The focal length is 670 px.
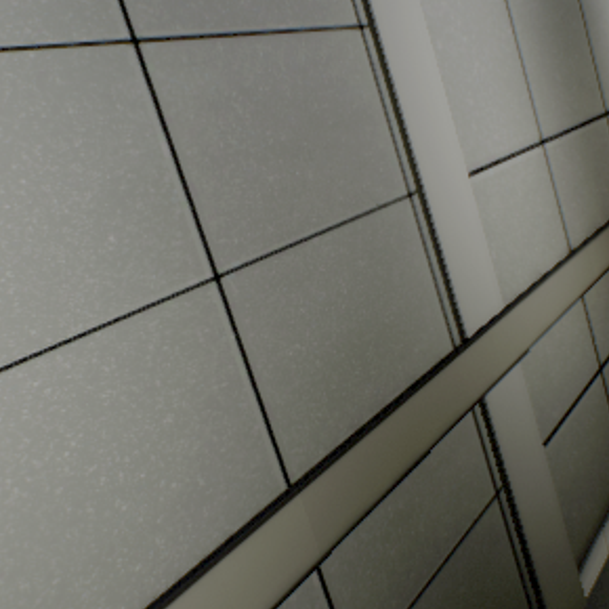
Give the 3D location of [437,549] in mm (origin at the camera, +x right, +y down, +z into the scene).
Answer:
(362, 672, 1853)

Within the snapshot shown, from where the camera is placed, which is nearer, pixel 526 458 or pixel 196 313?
pixel 196 313

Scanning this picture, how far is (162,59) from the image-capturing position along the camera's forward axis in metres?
1.35

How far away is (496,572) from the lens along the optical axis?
2.07 m

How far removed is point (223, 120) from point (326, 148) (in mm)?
347

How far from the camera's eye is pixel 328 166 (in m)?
1.71

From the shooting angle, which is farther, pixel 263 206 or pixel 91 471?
pixel 263 206

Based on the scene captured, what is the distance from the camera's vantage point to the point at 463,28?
7.86 feet

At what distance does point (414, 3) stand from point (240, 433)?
147 cm

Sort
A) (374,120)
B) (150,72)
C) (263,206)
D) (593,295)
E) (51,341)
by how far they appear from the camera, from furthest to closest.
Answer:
(593,295) → (374,120) → (263,206) → (150,72) → (51,341)

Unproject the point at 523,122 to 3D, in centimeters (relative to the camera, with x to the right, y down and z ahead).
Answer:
(85, -71, 269)

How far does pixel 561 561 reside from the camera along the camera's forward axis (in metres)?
2.37

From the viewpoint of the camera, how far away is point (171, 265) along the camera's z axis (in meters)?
1.30

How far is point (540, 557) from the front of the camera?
225cm

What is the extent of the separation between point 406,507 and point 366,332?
472 millimetres

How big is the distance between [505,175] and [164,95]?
1.53 meters

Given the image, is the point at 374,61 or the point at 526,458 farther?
the point at 526,458

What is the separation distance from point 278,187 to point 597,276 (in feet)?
6.25

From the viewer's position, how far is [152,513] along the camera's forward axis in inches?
47.0

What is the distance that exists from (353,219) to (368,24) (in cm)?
60

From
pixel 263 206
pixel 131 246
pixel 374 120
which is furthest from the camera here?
pixel 374 120

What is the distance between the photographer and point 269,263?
1505 mm

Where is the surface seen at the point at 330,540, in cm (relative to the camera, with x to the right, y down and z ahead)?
(5, 52, 147)
